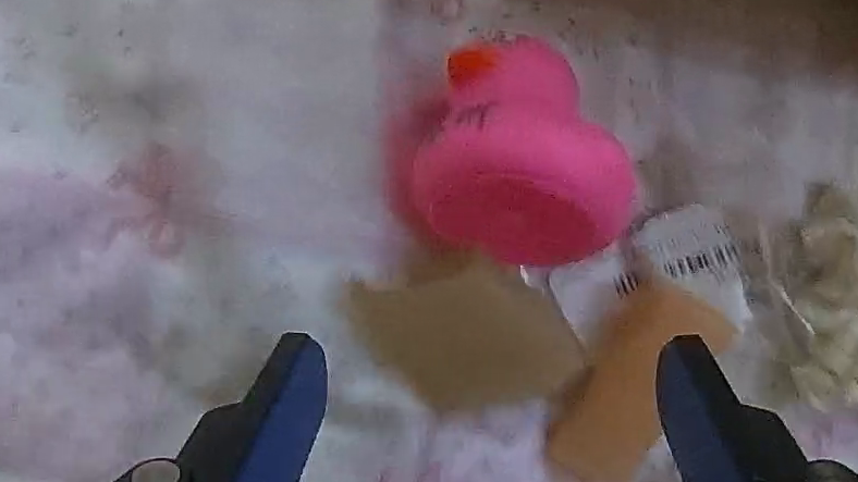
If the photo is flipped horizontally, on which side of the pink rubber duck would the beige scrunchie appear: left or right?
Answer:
Left.
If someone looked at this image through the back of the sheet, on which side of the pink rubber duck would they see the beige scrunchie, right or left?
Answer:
Left.
